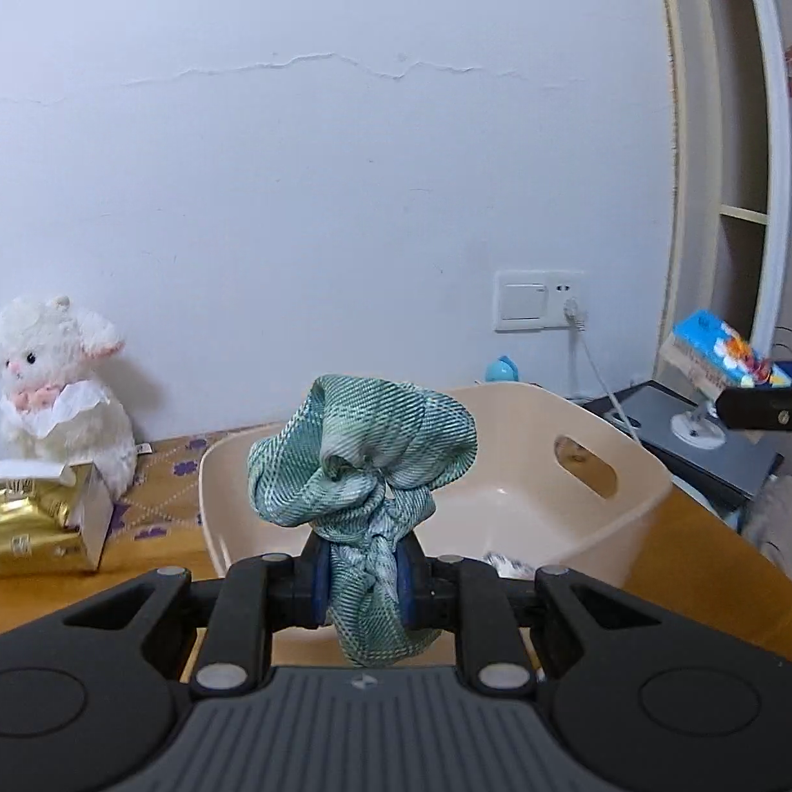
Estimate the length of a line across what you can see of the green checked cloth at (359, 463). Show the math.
True size ~ 6.1 cm
Edges: (330, 604), (378, 379)
Apparent size = sqrt((378 - 330)**2 + (604 - 379)**2) = 230 px
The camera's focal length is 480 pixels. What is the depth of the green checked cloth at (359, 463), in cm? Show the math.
Depth = focal length * true size / apparent size = 480 * 6.1 / 230 = 12.7 cm
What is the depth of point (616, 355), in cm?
78.8
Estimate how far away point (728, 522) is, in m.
0.51
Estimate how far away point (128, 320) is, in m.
0.52
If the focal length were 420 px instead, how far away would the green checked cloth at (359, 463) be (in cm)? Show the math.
Depth = focal length * true size / apparent size = 420 * 6.1 / 230 = 11.1 cm
